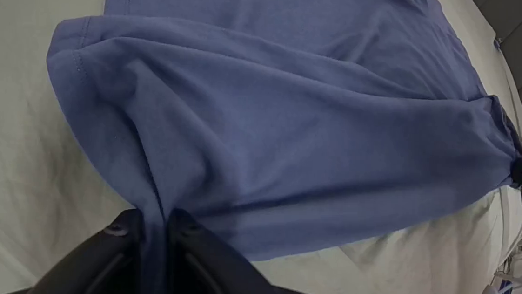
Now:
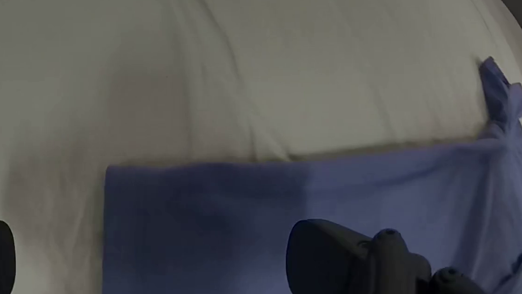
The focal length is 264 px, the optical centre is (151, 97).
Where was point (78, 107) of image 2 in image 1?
[59, 3]
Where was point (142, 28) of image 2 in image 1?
out of view
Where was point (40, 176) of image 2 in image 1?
[28, 42]
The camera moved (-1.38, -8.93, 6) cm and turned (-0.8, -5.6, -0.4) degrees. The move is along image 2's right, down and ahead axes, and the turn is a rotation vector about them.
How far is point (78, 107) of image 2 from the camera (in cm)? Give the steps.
Same point in image 1: (59, 3)
Lens distortion: too large to triangulate
Depth ≈ 15.4 cm
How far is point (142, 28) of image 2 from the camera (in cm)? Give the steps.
Same point in image 1: out of view, so can't triangulate
Depth ≈ 18.1 cm
